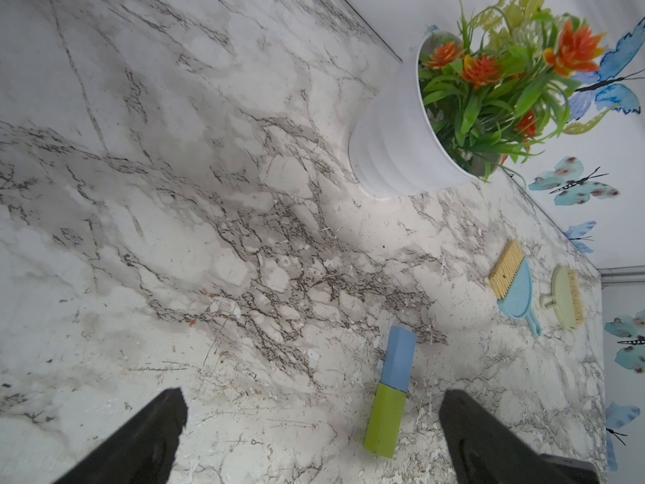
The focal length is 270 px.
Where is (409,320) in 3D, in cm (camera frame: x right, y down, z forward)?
(10.5, 9.0, 33.5)

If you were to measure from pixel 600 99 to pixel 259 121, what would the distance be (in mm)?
489

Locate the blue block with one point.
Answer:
[399, 360]

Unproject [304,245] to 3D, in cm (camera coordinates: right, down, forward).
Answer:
(-1.8, 0.3, 27.4)

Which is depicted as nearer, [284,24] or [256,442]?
[256,442]

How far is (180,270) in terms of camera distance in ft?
0.691

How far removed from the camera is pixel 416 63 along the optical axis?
0.219m

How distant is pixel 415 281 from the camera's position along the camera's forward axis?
1.154ft

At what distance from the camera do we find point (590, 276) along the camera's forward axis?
2.200ft

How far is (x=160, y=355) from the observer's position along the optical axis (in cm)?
19.6

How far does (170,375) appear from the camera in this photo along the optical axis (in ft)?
0.647

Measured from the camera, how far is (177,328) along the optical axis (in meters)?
0.204

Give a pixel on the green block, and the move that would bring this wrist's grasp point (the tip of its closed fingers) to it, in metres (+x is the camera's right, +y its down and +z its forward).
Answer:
[384, 420], offset (0.066, 0.118, 0.181)

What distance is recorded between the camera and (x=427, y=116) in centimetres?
21.4

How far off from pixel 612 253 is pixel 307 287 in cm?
82.1

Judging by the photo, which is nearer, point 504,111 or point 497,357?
point 504,111

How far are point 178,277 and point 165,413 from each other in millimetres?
146

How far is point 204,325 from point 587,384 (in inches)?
30.06
